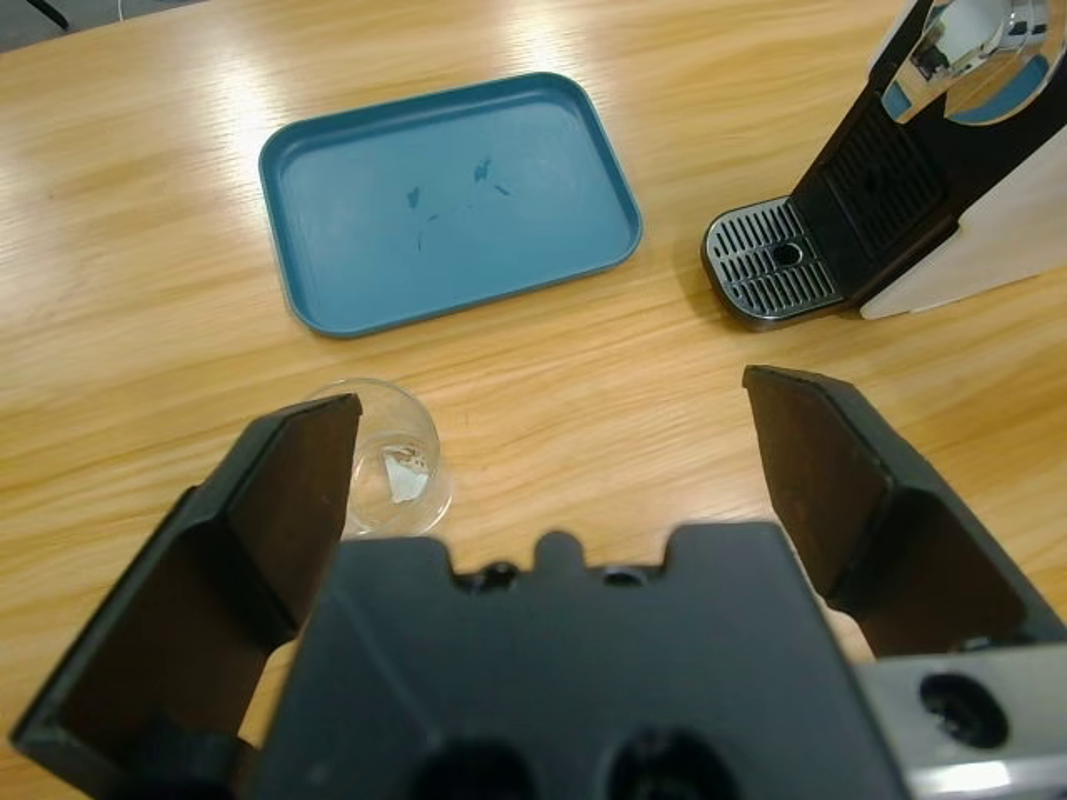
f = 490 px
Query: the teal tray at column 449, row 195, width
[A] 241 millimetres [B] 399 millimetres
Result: A
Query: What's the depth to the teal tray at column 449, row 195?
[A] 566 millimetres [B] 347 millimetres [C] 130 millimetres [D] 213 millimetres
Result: B
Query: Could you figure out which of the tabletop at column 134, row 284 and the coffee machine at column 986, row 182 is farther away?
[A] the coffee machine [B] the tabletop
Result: B
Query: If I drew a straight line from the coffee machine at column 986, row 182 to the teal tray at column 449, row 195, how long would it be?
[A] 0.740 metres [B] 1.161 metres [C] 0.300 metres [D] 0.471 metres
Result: C
